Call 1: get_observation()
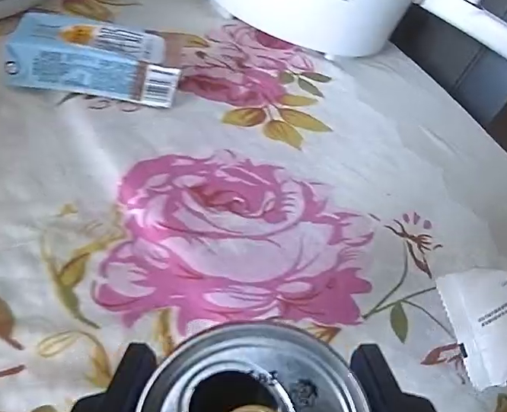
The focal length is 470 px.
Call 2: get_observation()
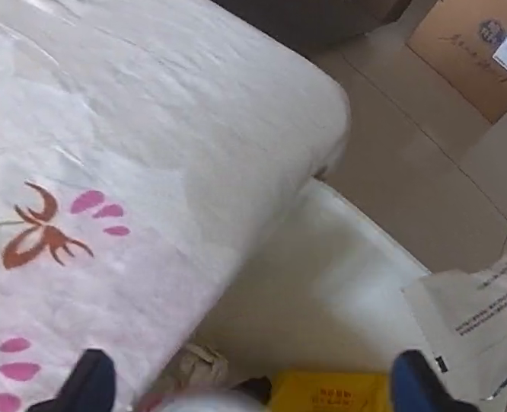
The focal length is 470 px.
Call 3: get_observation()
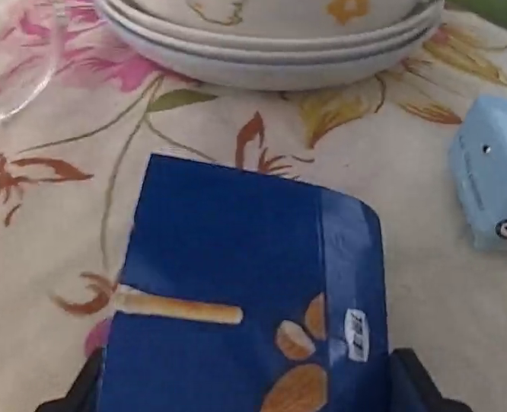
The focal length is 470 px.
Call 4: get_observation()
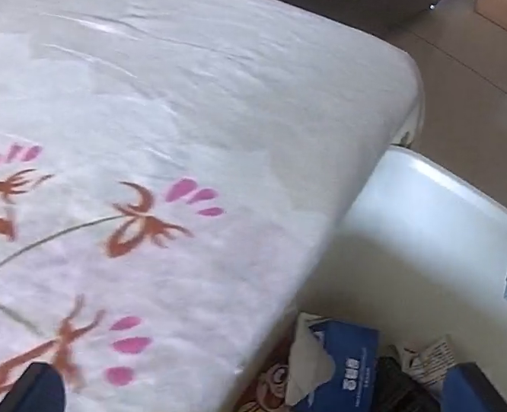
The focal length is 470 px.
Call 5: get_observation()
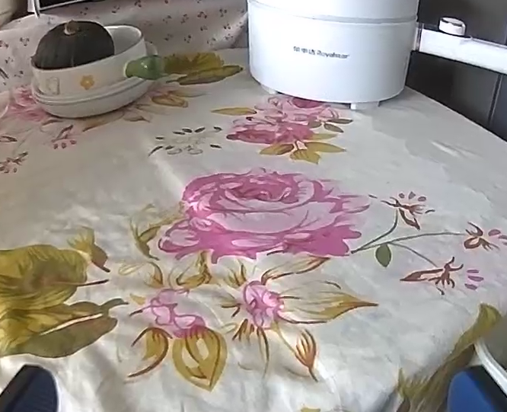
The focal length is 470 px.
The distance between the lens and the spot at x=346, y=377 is 26.4cm.
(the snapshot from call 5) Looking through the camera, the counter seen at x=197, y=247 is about 36.7cm away.
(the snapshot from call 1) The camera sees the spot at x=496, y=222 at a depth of 36.7cm.
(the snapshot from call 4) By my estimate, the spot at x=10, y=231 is 17.4cm from the camera.
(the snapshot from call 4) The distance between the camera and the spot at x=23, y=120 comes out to 21.4cm.
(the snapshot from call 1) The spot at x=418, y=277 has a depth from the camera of 29.5cm.
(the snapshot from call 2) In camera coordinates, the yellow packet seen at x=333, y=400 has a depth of 36.1cm.
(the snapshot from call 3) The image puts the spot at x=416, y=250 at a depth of 17.0cm.
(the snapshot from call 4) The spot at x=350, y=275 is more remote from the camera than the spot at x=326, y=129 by 16.4cm.
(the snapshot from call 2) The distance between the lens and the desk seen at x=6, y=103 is 18.5cm.
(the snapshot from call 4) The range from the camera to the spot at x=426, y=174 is 29.5cm.
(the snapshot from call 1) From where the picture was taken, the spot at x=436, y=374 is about 25.0cm away.
